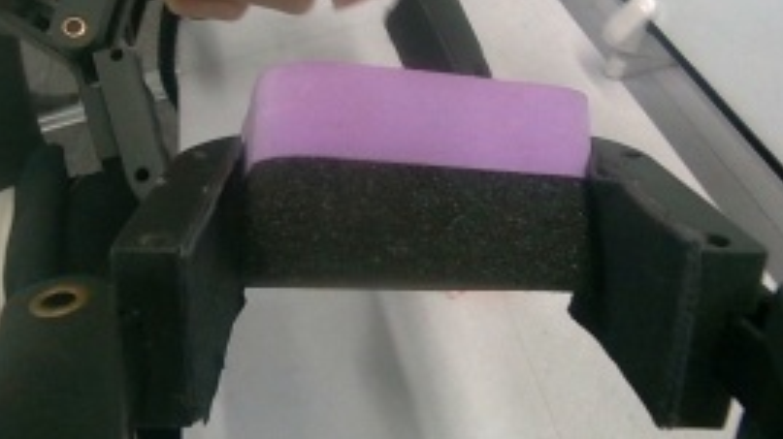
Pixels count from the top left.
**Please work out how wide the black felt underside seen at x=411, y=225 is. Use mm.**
17 millimetres wide.

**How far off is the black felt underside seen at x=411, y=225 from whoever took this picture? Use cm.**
Maybe 9 centimetres.

